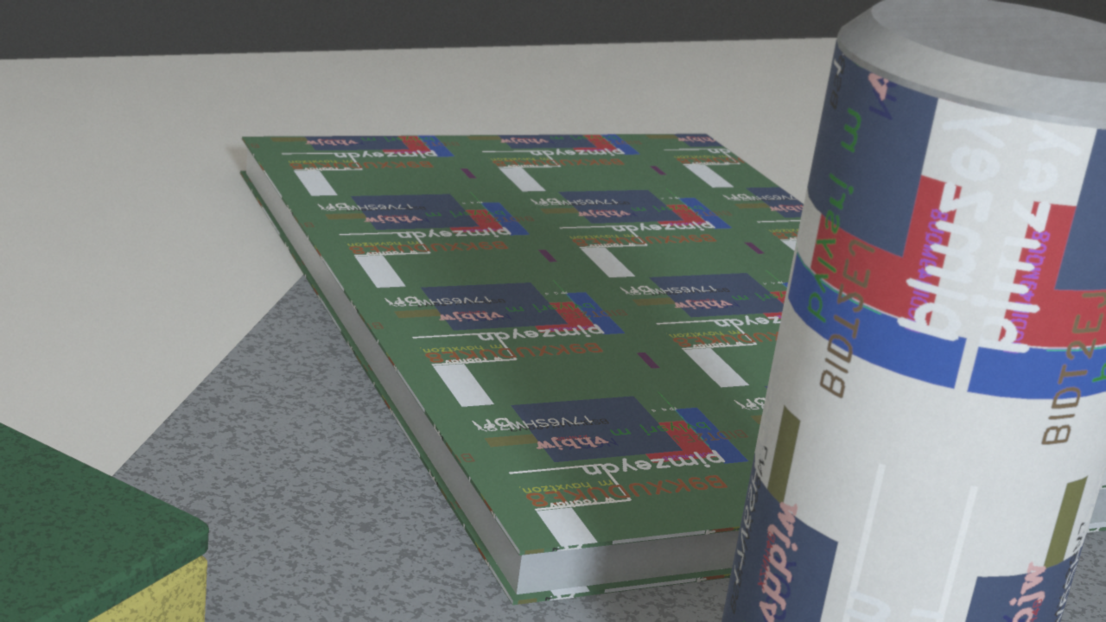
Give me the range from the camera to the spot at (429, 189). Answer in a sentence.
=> From where the picture was taken, the spot at (429, 189) is about 50.3 cm away.
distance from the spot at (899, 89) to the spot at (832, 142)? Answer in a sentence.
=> Measured in 3D, the distance from the spot at (899, 89) to the spot at (832, 142) is 1.7 cm.
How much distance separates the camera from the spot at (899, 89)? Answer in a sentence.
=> The spot at (899, 89) lies at roughly 22.3 cm from the camera.
